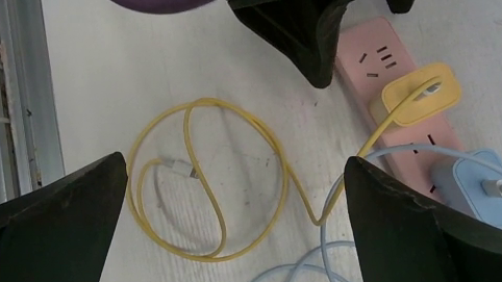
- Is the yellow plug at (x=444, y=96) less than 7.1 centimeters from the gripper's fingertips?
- no
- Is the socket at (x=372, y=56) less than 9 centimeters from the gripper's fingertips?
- no
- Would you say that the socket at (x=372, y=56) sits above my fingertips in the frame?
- yes
